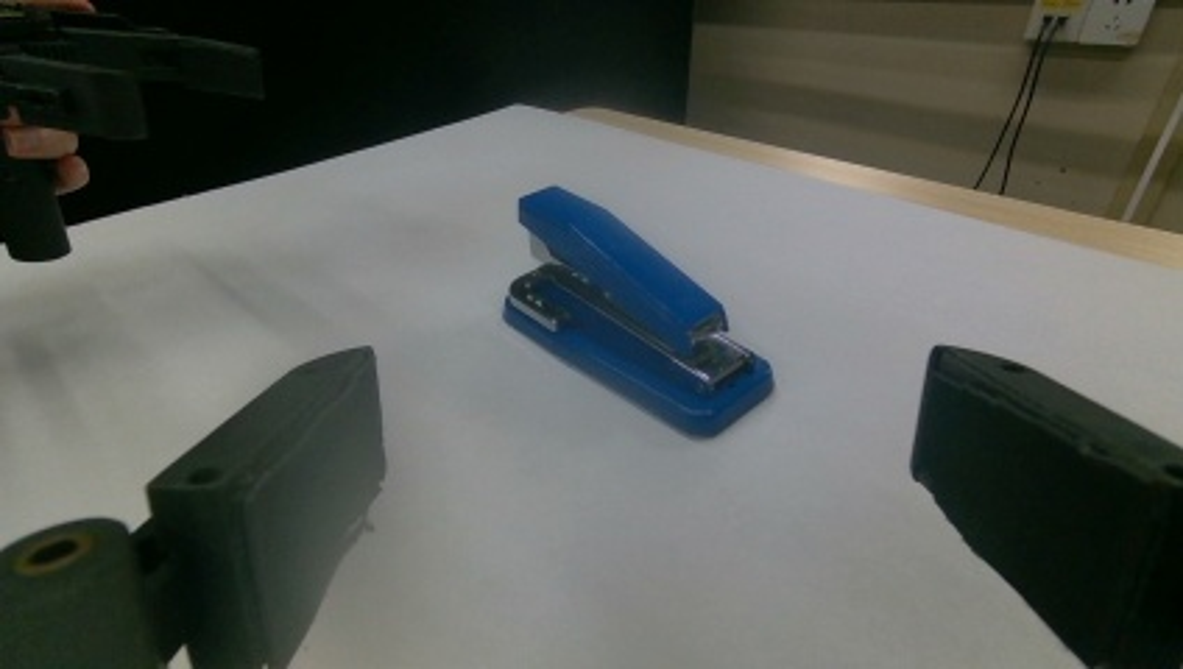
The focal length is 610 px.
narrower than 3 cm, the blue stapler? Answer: no
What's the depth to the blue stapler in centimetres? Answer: about 26.5 cm
